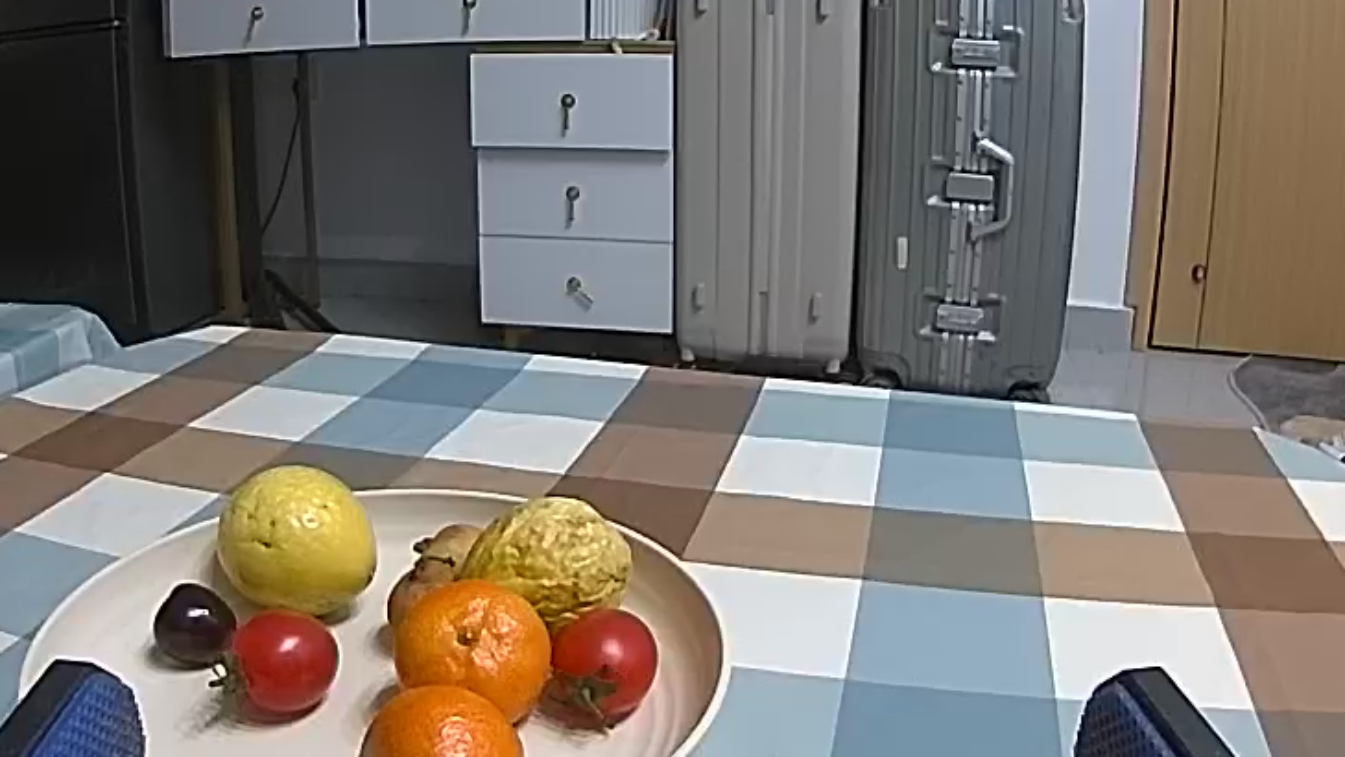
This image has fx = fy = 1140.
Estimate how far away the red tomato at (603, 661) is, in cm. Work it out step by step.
Real size ≈ 3.2 cm
Opposite edges: (595, 724), (611, 611)
Size in pixels = √((611 - 595)² + (724 - 611)²) = 114 px
Distance from the camera = focal length × real size / size in pixels = 1140 × 3.2 / 114 = 32.0 cm
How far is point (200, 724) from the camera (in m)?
0.299
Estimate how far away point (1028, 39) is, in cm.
165.4
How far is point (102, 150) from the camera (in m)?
2.092
